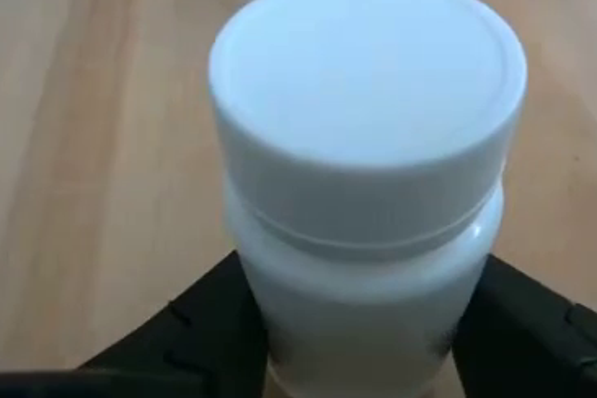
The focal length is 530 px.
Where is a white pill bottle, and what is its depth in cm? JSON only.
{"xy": [369, 62], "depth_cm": 6.1}
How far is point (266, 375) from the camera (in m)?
0.108
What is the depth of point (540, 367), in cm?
6.5
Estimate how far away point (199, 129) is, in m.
0.156
